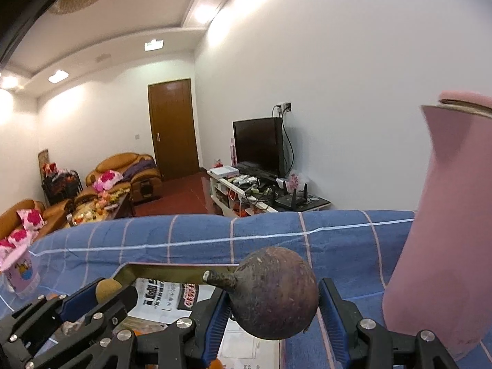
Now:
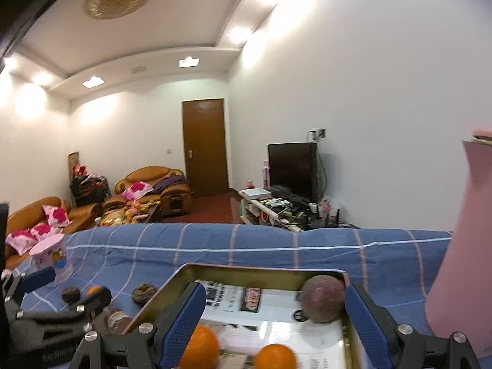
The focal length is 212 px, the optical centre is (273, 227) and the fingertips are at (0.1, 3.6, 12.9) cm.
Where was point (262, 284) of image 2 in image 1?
[198, 280]
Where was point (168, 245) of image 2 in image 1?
[113, 243]
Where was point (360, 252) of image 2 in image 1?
[305, 240]
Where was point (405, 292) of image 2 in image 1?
[360, 283]
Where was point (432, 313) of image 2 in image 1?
[390, 308]
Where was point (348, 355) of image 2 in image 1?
[283, 361]
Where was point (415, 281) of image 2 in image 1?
[372, 271]
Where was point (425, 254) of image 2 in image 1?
[383, 239]
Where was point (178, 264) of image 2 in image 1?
[122, 263]
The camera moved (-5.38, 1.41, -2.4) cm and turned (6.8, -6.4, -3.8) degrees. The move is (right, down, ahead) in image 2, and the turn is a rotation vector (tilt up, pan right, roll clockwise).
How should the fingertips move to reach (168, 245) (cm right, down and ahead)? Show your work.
In image 1: (113, 243)
Lens distortion: too large to triangulate
Depth ≈ 31.2 cm
Right of the camera ≈ -17.1 cm
Down from the camera ≈ 2.8 cm
From the fingertips = (right, down, depth) - fingertips = (-17.1, 2.8, 31.2) - (0.1, 3.6, 12.9) = (-17.2, -0.8, 18.3) cm
Between the fingers? no
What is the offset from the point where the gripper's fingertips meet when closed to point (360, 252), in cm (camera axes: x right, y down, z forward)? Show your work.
In image 1: (305, 240)
Lens distortion: too large to triangulate
Depth ≈ 26.7 cm
Right of the camera ≈ 11.8 cm
Down from the camera ≈ 3.3 cm
From the fingertips = (right, down, depth) - fingertips = (11.8, 3.3, 26.7) - (0.1, 3.6, 12.9) = (11.7, -0.3, 13.8) cm
Between the fingers? no
